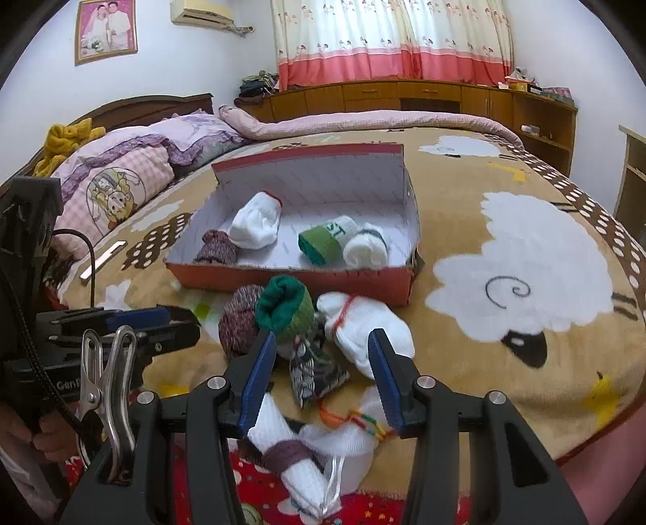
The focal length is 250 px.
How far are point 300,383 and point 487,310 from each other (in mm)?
173

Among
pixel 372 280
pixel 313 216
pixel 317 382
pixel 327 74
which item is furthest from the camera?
pixel 327 74

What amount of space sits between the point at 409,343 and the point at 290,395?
0.329 ft

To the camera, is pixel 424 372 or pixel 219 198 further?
pixel 219 198

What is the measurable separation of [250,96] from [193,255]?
265.3 centimetres

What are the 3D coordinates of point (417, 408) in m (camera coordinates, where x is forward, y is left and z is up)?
(0.067, -0.030, -0.043)

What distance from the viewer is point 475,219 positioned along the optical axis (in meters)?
0.282

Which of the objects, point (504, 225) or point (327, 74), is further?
point (327, 74)

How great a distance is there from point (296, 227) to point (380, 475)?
0.936ft

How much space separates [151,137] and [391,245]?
1051 millimetres

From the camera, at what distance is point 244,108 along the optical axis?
2193 millimetres

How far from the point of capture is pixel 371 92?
185.4 cm

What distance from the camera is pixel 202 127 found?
3.305 ft

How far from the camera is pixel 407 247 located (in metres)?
0.262

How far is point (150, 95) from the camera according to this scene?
1112 millimetres

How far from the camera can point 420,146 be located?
65.8cm

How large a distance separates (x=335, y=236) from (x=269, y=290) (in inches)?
3.57

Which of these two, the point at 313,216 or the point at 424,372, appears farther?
the point at 313,216

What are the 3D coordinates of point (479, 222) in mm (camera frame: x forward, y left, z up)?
(275, -202, 64)

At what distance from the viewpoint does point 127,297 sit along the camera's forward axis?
305mm

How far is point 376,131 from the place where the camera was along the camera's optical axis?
97.6cm

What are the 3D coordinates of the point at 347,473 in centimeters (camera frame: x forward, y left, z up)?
(11.4, -1.4, -12.3)

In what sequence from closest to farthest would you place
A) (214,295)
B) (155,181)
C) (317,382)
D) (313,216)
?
(317,382) → (214,295) → (313,216) → (155,181)
